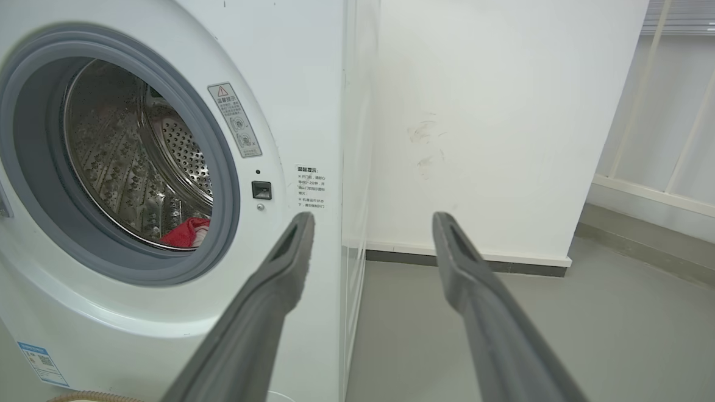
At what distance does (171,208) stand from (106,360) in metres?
0.30

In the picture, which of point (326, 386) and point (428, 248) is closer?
point (326, 386)

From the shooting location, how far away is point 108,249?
470mm

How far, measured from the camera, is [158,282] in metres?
0.44

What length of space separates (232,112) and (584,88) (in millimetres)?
880

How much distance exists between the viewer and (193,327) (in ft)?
1.50

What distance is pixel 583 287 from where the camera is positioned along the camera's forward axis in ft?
3.02

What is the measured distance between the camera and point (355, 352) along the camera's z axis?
28.11 inches

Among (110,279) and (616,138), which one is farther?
(616,138)

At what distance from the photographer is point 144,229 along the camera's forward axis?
58.6 centimetres

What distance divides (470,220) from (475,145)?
0.777 feet

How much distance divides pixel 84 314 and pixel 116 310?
4.7cm

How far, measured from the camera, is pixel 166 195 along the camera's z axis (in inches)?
25.93

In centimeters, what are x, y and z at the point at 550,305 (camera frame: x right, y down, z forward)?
(56.5, 30.7, 85.0)

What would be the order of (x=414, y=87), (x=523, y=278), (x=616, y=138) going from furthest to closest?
(x=616, y=138) → (x=523, y=278) → (x=414, y=87)

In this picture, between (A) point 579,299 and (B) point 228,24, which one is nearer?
(B) point 228,24

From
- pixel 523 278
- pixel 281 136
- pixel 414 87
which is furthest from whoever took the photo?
pixel 523 278

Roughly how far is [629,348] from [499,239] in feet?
1.38

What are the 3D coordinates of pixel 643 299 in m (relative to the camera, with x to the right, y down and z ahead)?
(0.888, 0.307, 0.867)

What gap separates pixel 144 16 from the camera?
303 millimetres

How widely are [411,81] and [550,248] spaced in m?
0.69

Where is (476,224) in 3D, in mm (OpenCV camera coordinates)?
(381, 74, 947)

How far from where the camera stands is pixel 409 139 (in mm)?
885
